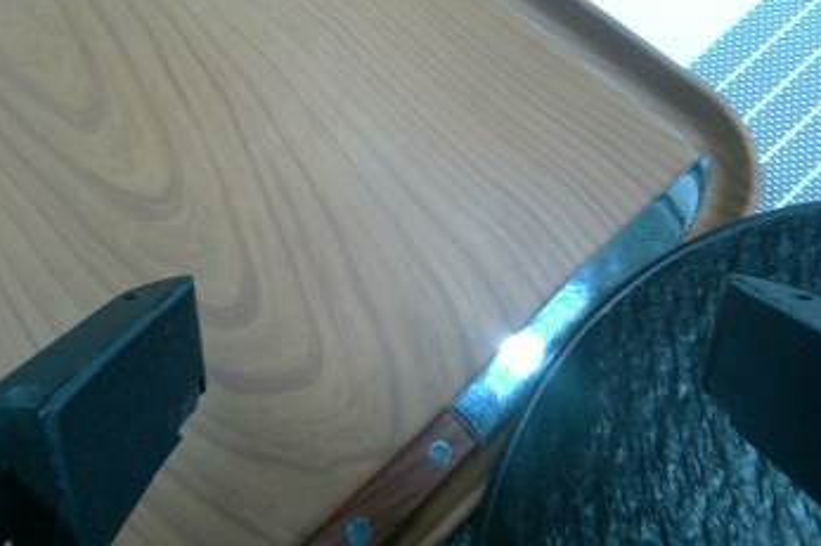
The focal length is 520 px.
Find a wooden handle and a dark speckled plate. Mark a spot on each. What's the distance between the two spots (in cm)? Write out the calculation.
Wooden handle: at (372, 516), depth ≈ 12.8 cm
Dark speckled plate: at (628, 466), depth ≈ 11.8 cm
Gap across the image ≈ 6.2 cm
Depth gap = 12.8 - 11.8 = 1.0 cm
Distance = sqrt(gap across the image^2 + depth gap^2) = sqrt(6.2^2 + 1.0^2) = 6.3 cm
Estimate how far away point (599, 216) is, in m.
0.15
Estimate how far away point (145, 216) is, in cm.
16.5
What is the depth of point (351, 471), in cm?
13.7
